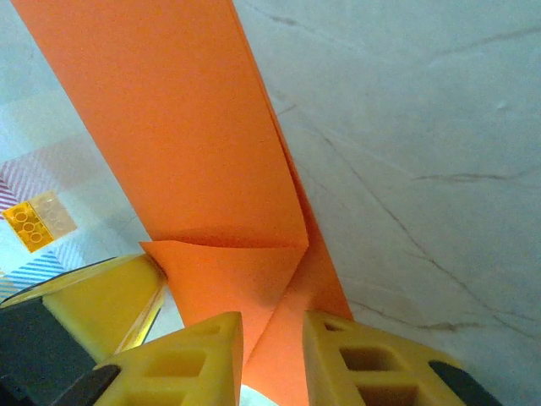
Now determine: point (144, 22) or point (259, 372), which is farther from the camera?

Point (259, 372).

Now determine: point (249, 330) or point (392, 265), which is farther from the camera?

Point (249, 330).

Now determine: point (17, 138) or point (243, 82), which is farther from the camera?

Point (17, 138).

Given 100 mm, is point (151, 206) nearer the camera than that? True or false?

False.

